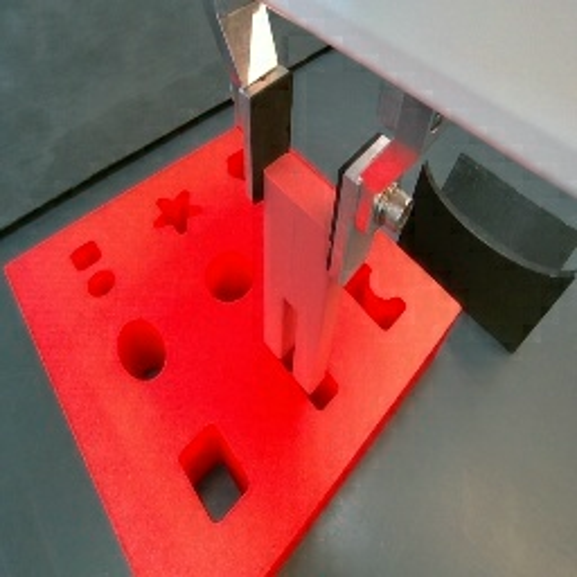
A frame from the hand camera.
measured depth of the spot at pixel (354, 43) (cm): 8
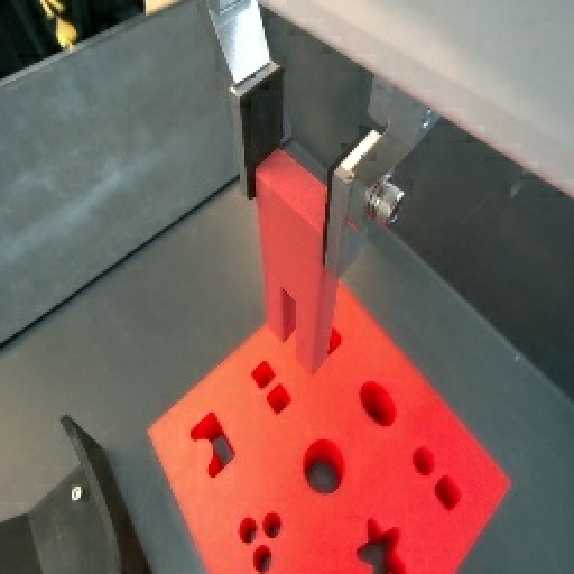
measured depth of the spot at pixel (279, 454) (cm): 31
